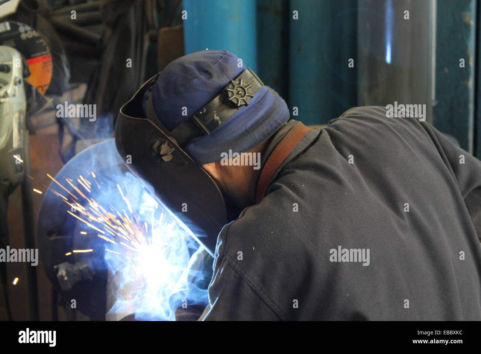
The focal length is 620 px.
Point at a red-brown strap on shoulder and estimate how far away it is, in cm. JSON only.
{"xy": [279, 157], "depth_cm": 102.3}
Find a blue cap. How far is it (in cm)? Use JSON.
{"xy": [204, 87], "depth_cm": 104.4}
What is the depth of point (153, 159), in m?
1.064
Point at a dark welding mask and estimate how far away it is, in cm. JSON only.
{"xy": [171, 158], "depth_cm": 105.5}
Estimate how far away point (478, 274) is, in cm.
107.7
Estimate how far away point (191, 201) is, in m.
1.071
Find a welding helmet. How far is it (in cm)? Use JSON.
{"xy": [196, 133], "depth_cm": 105.7}
